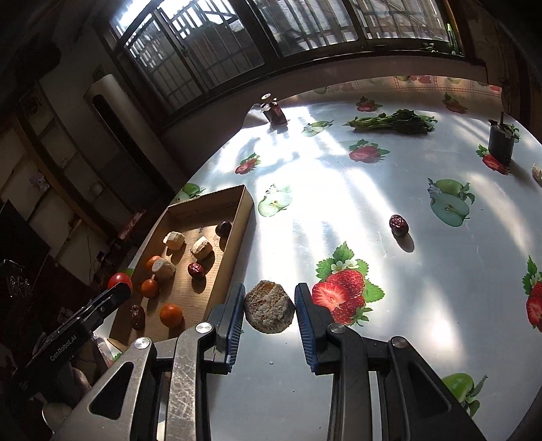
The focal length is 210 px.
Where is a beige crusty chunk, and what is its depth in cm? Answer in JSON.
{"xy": [269, 307], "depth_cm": 10.3}
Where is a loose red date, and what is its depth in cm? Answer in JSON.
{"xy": [398, 224], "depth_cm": 19.5}
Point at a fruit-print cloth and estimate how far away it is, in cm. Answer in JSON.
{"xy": [339, 190], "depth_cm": 28.8}
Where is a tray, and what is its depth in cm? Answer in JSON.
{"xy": [234, 244], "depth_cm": 28.6}
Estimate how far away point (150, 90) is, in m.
1.48
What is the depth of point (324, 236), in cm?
24.9
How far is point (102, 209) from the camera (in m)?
1.49
